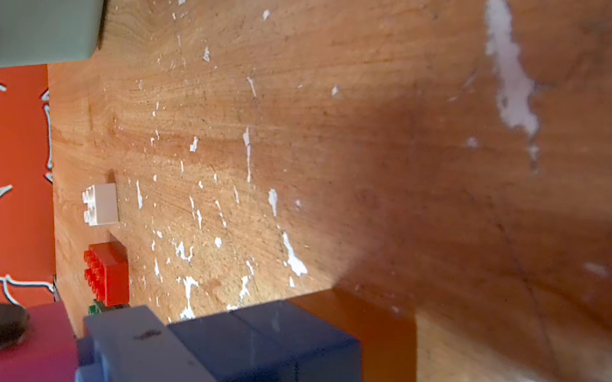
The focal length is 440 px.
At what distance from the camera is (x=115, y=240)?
0.364m

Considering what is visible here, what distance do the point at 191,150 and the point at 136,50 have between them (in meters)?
0.106

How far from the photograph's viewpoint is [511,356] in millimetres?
110

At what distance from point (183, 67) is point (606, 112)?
186 mm

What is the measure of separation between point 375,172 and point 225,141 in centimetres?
8.6

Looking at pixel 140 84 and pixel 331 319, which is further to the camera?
pixel 140 84

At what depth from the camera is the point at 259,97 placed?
0.174 metres

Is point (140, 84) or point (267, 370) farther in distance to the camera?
point (140, 84)

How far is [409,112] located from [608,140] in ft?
0.135

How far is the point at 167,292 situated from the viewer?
0.268m

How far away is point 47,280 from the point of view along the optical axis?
739 millimetres

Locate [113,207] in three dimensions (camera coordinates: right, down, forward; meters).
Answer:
(-0.162, 0.013, 0.347)

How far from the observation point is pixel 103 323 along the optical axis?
108 millimetres

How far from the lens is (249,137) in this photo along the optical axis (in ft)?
0.596

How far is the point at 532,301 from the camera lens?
10.5 centimetres

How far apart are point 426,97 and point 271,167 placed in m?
0.069

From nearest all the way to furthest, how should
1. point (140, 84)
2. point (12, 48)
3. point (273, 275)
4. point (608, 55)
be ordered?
point (608, 55) → point (273, 275) → point (140, 84) → point (12, 48)

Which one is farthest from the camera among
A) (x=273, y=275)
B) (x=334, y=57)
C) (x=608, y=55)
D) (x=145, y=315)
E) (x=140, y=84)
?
(x=140, y=84)

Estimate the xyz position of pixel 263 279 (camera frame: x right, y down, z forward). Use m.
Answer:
(-0.018, 0.033, 0.182)

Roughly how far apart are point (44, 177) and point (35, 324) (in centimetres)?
70.3

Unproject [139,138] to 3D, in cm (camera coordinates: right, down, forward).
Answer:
(-11.8, -3.4, 29.3)

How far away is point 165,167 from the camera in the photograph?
0.257m

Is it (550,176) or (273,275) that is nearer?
(550,176)
